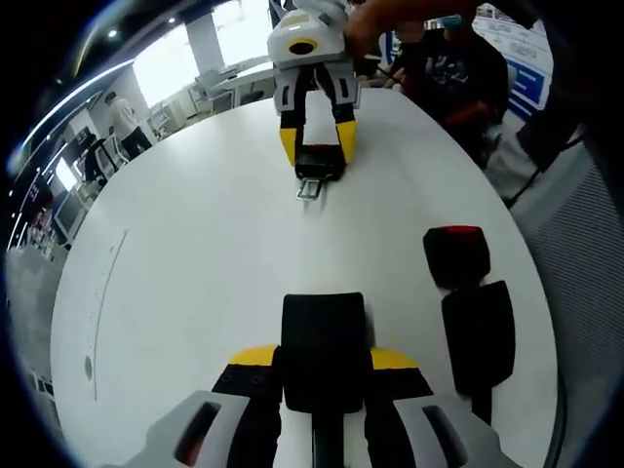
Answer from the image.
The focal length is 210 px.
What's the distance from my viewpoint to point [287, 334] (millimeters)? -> 102
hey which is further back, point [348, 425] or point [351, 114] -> point [351, 114]
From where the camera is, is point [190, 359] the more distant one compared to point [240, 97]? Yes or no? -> no
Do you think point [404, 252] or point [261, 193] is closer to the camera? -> point [404, 252]
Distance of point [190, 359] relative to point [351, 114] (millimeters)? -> 280
